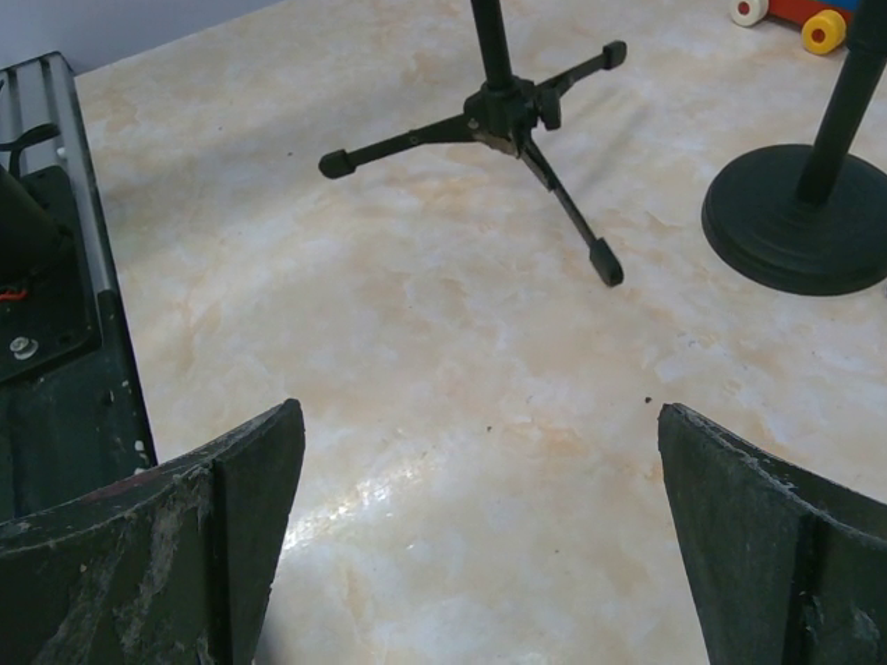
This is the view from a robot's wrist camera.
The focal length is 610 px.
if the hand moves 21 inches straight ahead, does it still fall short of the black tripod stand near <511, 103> no
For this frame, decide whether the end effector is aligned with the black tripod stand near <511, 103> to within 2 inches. yes
